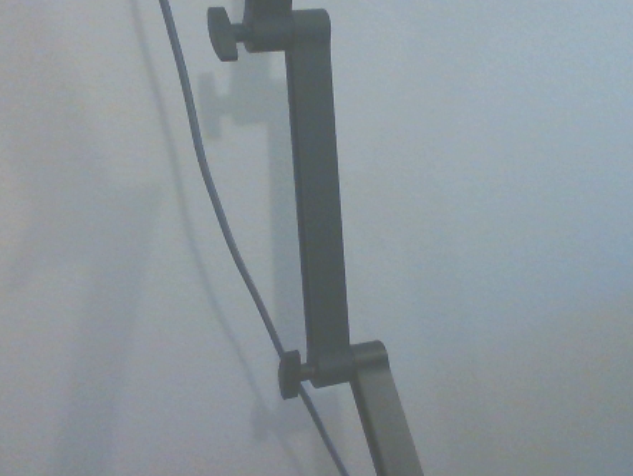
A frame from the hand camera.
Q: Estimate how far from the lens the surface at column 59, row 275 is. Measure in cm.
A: 70.1
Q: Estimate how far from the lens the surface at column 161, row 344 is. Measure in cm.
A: 75.2
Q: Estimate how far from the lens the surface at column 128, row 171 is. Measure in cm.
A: 69.1
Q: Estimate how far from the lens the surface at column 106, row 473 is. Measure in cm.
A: 77.6
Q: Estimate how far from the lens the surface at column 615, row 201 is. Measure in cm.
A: 86.5
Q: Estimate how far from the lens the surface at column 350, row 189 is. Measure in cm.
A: 75.9
